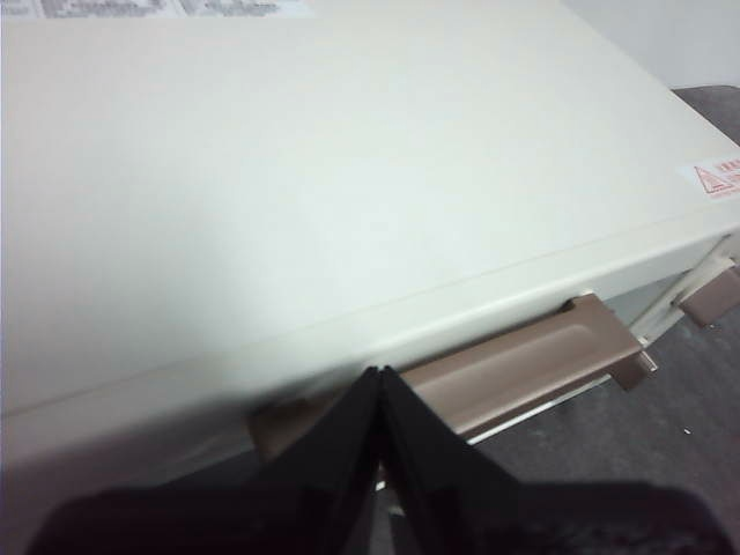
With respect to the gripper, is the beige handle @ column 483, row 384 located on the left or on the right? right
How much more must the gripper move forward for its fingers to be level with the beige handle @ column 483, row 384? 3.9 cm
